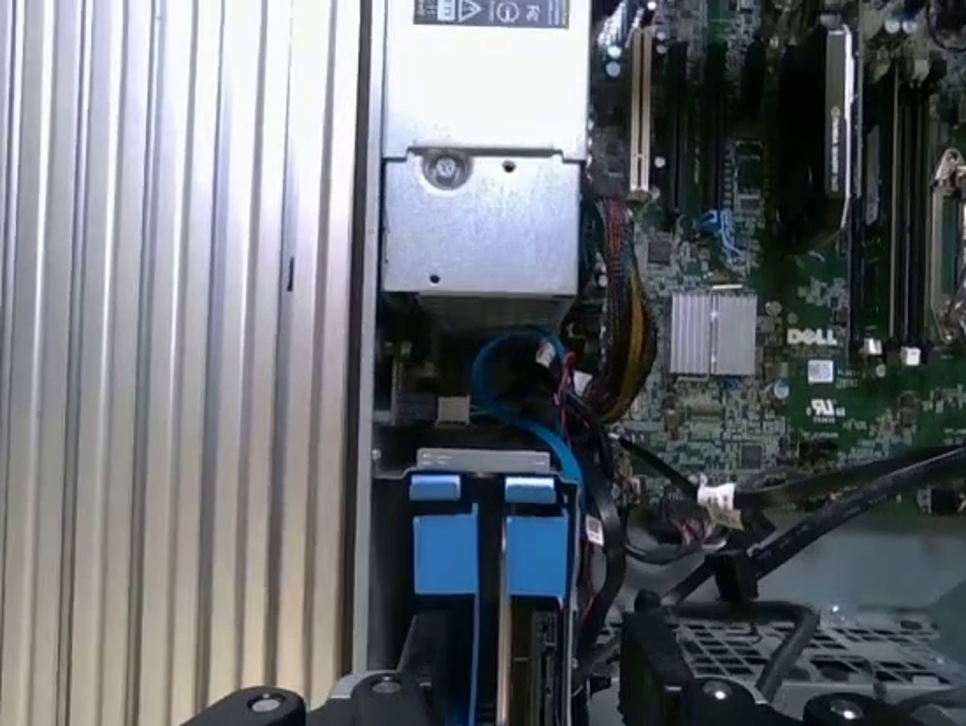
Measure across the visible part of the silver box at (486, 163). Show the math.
Physical span ≈ 6.3 cm
Edges: (384, 162), (581, 164)
Apparent span = √((581 − 384)² + (164 − 162)²) = 197 px
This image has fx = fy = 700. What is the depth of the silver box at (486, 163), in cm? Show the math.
Depth = focal length × physical span / apparent span = 700 × 6.3 / 197 = 22.4 cm
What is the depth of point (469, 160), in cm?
22.0
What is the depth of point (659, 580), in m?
0.369
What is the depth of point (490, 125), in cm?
21.9
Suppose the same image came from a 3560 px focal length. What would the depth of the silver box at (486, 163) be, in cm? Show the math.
Depth = focal length × physical span / apparent span = 3560 × 6.3 / 197 = 113.8 cm
